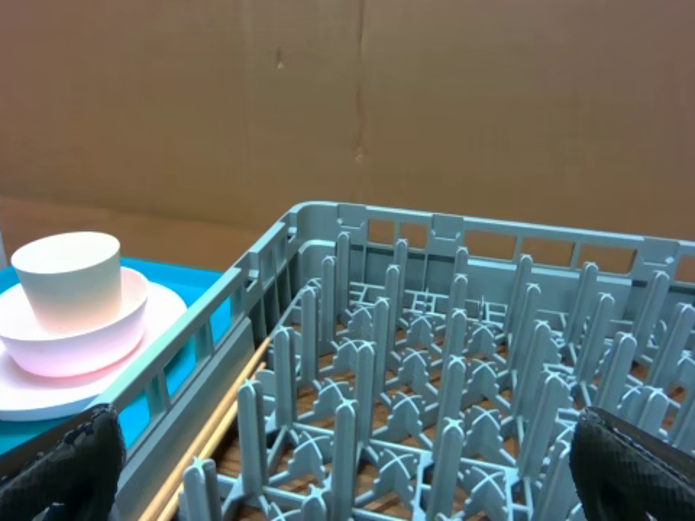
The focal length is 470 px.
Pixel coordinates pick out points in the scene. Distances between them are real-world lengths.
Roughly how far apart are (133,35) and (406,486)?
2.083ft

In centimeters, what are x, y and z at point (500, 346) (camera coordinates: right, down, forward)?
(13.9, 7.8, 42.7)

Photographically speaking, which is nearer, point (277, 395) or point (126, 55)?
point (277, 395)

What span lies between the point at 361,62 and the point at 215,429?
0.431m

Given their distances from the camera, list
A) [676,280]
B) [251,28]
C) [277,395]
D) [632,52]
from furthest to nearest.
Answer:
[251,28]
[632,52]
[676,280]
[277,395]

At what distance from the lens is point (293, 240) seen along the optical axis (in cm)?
45.4

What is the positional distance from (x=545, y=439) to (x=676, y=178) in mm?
386

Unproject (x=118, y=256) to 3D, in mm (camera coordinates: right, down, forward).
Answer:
(-184, -3, 374)

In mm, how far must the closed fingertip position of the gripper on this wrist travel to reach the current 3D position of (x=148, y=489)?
202

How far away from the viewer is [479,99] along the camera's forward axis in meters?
0.528

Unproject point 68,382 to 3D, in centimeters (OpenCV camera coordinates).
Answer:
(-21.2, 9.3, 35.4)

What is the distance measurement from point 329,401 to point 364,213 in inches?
8.08

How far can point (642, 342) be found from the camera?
40.3 centimetres

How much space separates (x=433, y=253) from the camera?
463 mm

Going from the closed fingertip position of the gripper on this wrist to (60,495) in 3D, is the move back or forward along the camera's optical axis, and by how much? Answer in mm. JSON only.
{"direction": "back", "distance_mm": 19}

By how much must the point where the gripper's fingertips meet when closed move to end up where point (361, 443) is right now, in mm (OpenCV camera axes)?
(9, 83, 205)

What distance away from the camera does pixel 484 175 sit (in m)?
0.562

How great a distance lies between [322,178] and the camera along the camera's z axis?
2.046 ft

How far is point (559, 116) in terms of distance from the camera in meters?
0.512

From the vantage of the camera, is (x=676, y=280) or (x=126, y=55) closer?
(x=676, y=280)

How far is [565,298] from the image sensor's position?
17.27 inches

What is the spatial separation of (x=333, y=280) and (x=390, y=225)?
0.126 m

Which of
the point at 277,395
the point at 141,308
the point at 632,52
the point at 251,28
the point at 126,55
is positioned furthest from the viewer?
the point at 126,55

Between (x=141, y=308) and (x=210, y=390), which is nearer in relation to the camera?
(x=210, y=390)

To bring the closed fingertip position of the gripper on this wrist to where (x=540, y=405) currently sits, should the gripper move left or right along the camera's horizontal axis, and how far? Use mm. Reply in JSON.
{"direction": "right", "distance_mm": 109}

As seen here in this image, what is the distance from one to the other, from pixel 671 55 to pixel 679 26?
2.6cm

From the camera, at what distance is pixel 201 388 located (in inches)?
11.66
